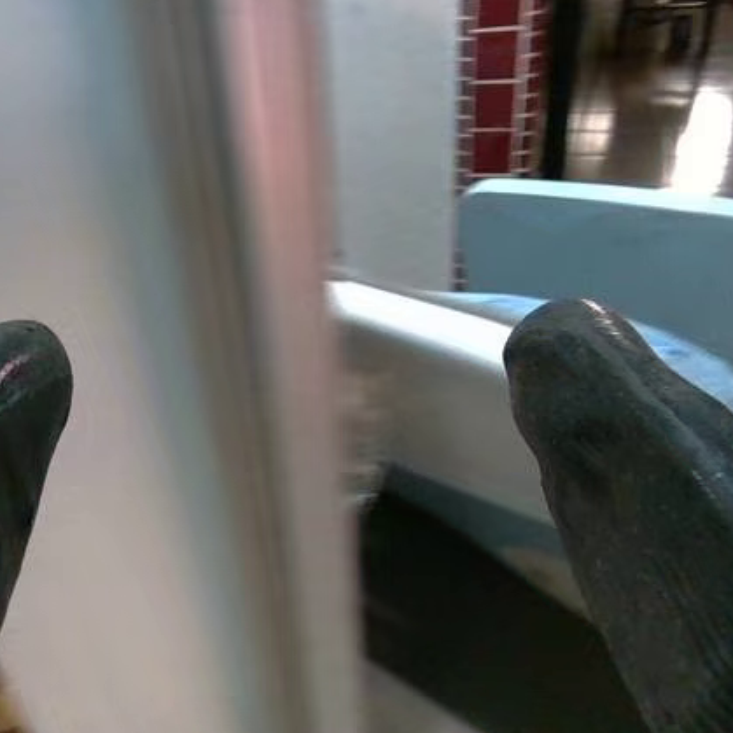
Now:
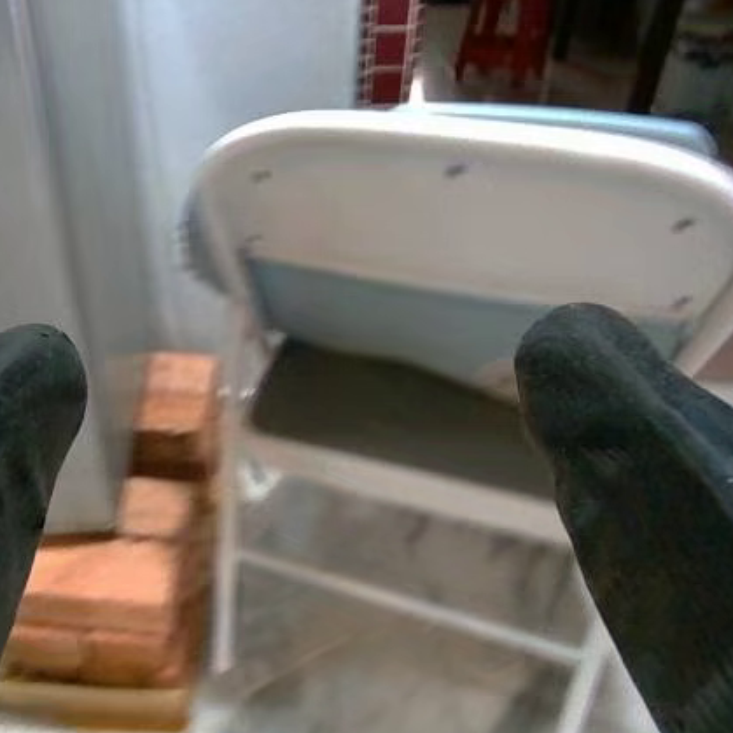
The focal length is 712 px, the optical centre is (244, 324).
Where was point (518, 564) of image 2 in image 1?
out of view
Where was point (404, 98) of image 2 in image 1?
[519, 165]
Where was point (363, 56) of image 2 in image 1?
[460, 117]
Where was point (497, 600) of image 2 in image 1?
out of view
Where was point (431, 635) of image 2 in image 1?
out of view
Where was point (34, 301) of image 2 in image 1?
hidden
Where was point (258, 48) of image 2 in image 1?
[345, 105]
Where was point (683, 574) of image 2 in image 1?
on the gripper
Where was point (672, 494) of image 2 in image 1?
on the gripper
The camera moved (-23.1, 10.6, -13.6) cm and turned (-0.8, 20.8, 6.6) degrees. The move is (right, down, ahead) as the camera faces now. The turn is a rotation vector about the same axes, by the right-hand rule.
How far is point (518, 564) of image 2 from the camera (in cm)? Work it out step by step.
In image 1: out of view, so can't triangulate
Depth by eye ≈ 101.2 cm
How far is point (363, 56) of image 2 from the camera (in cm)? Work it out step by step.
In image 1: (460, 117)
Lens distortion: small
Without the rotation = (460, 117) rotated by (0.8, -20.8, -6.6) degrees = (171, 106)
Shift in x = 171 − 363 = -192 px
Pixels from centre = 171 − 244 = -73 px
Depth = (focal length × move right − pixels from centre × move ahead) ÷ shift = (712 × (-23.1) − (-73) × (-13.6)) ÷ (-192) = (-16447.2 − 992.8) ÷ (-192) = -17440 ÷ (-192) = 90.8 cm
